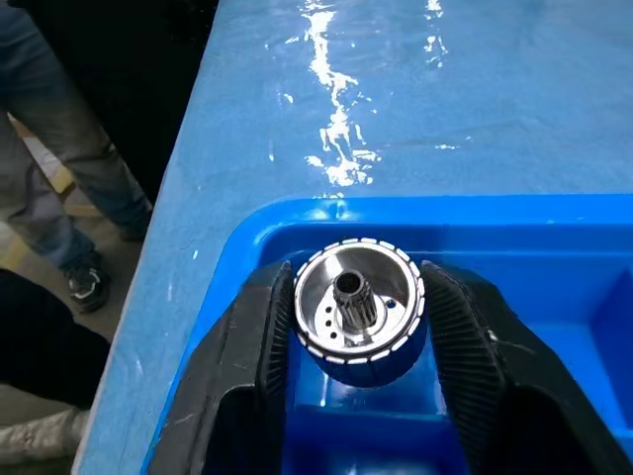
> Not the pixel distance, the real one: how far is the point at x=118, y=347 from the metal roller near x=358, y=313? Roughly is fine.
12 centimeters
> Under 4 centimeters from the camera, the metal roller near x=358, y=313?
no
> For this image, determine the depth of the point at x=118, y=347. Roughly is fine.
16 centimeters
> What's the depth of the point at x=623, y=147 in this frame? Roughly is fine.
21 centimeters
